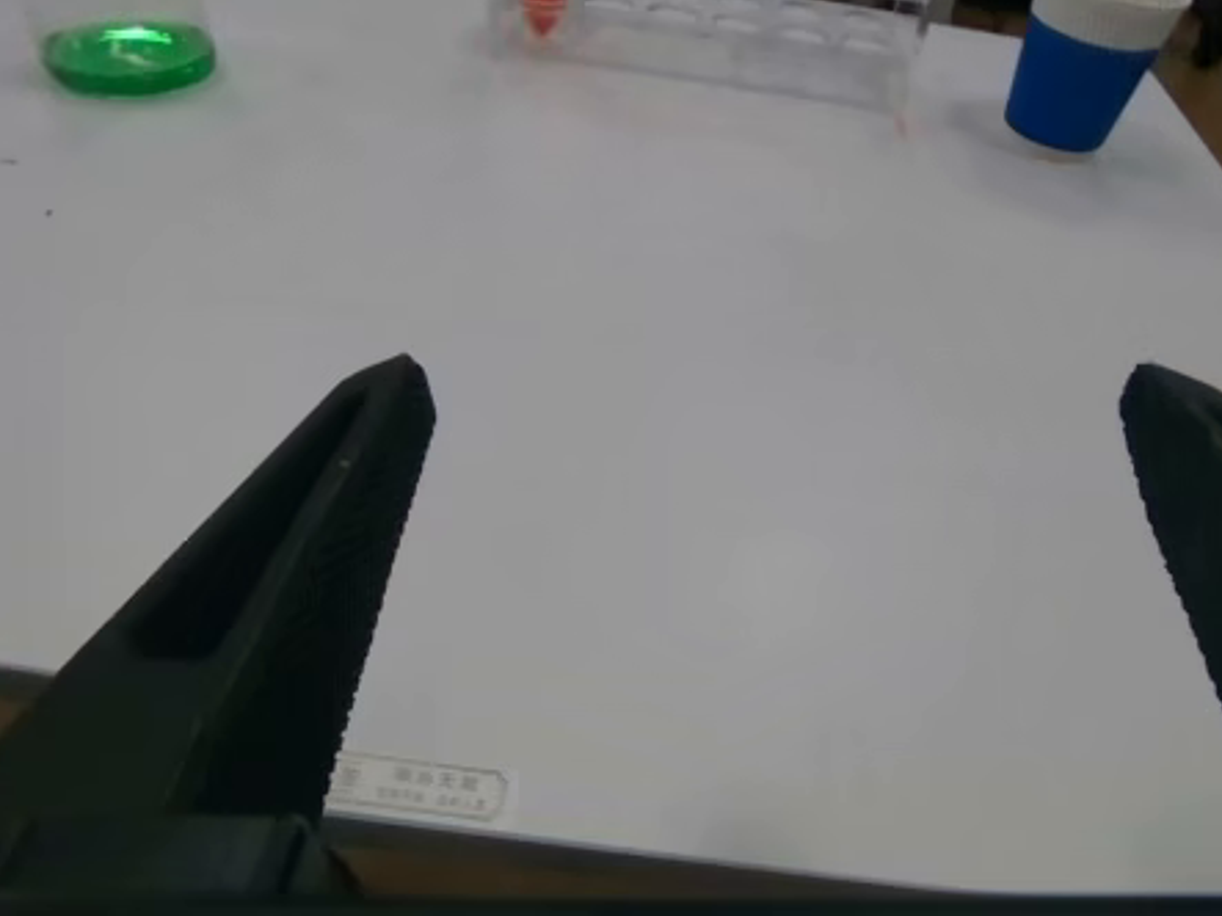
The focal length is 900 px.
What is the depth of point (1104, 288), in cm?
41.8
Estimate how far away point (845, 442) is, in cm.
31.9
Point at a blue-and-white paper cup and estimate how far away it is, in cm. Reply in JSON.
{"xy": [1107, 9], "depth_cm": 44.2}
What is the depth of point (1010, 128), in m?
0.525
